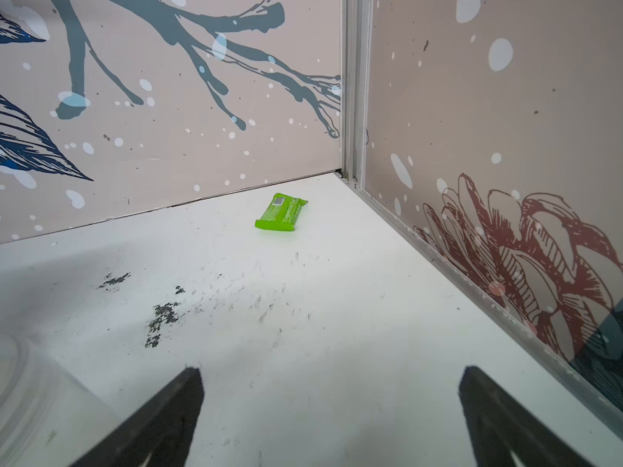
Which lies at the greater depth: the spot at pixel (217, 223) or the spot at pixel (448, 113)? The spot at pixel (217, 223).
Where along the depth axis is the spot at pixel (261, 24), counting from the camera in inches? 15.4 inches.
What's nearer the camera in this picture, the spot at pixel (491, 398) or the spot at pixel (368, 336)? The spot at pixel (491, 398).
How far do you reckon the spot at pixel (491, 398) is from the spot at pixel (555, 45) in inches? 9.4 inches.
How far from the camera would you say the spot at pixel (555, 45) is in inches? 7.0 inches.
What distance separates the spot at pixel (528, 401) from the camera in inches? 7.1 inches.
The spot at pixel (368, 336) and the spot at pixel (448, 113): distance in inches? 9.7 inches.
